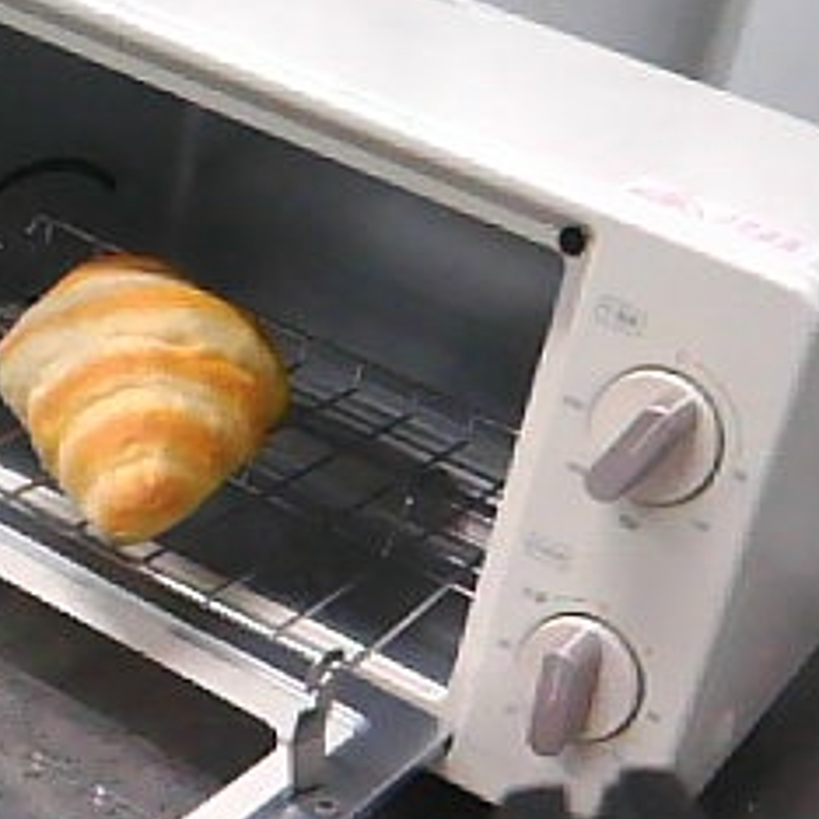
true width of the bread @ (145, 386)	7.4 cm
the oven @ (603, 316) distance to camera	43.8 cm
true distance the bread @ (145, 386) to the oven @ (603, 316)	14.6 cm
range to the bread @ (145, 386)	49.7 cm
